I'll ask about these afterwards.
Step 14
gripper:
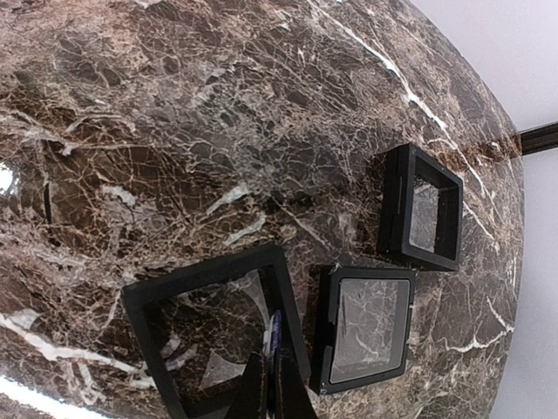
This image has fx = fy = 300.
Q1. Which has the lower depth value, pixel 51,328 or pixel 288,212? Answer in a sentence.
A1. Of pixel 51,328 and pixel 288,212, the shallower in depth is pixel 51,328.

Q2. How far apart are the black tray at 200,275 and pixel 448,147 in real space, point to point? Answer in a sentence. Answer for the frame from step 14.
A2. The Euclidean distance from the black tray at 200,275 to pixel 448,147 measures 23 centimeters.

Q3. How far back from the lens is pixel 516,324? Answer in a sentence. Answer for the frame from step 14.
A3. The distance between the lens and pixel 516,324 is 27 centimeters.

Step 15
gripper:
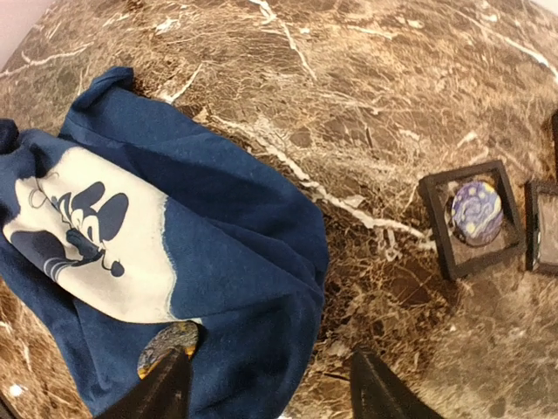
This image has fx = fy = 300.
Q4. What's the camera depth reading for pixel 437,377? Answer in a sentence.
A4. The distance from the camera to pixel 437,377 is 15 centimeters.

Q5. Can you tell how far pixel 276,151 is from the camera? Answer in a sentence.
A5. The distance between the lens and pixel 276,151 is 21 centimeters.

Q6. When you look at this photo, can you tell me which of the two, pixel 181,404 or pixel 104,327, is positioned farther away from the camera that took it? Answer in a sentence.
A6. In terms of distance to the camera, between pixel 181,404 and pixel 104,327 the larger belongs to pixel 104,327.

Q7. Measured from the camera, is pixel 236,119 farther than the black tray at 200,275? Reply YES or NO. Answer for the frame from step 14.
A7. YES.

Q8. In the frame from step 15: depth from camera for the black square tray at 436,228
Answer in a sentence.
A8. The black square tray at 436,228 has a depth from the camera of 17 centimeters.

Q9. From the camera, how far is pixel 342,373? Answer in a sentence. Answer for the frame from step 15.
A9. Relative to the camera, pixel 342,373 sits at a depth of 16 centimeters.

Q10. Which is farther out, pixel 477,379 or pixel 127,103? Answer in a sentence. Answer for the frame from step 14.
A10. Measured from the camera, the farther of pixel 477,379 and pixel 127,103 is pixel 477,379.

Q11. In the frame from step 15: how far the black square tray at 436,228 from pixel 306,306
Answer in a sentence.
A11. Measured point to point, the black square tray at 436,228 and pixel 306,306 are 12 centimeters apart.

